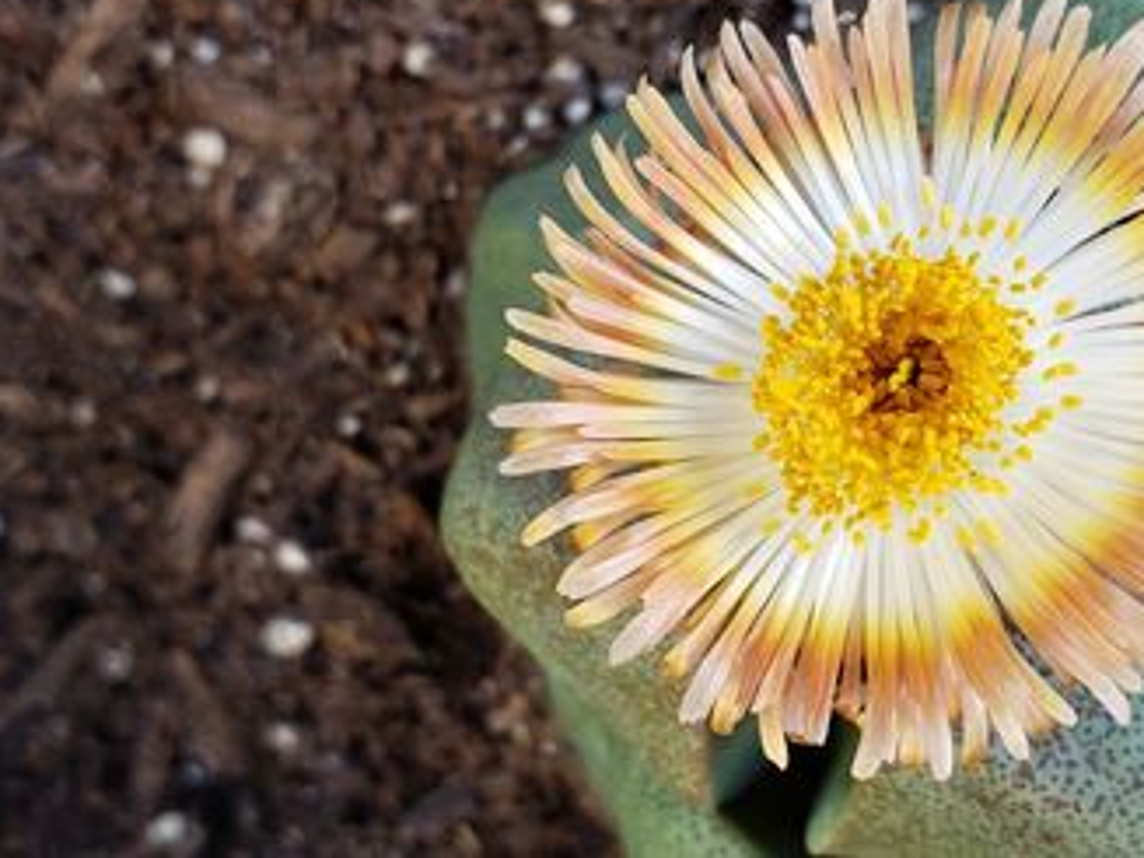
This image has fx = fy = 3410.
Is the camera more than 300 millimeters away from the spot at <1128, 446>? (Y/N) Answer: N
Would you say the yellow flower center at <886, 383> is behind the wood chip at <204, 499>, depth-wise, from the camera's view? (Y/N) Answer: N
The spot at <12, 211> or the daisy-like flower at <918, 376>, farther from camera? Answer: the spot at <12, 211>
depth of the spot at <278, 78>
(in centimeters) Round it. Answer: ~31 centimeters
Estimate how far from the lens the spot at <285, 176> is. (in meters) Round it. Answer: ~0.31 meters
